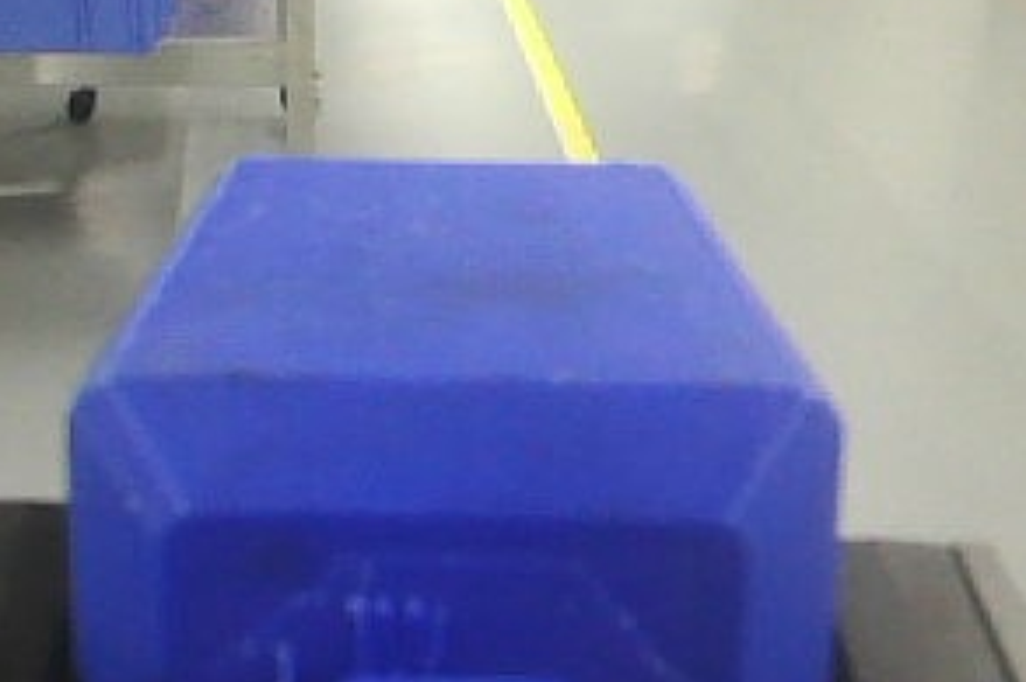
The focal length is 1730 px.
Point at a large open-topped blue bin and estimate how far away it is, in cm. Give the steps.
Location: (453, 452)
Edges: (79, 624), (831, 636)
Size in pixels = √((831 - 79)² + (636 - 624)²) = 752 px
Real size ≈ 4.0 cm
Distance from the camera = focal length · real size / size in pixels = 1730 · 4.0 / 752 = 9.2 cm
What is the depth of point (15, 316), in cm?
241.2
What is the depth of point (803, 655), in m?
0.089
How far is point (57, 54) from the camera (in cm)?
222.5
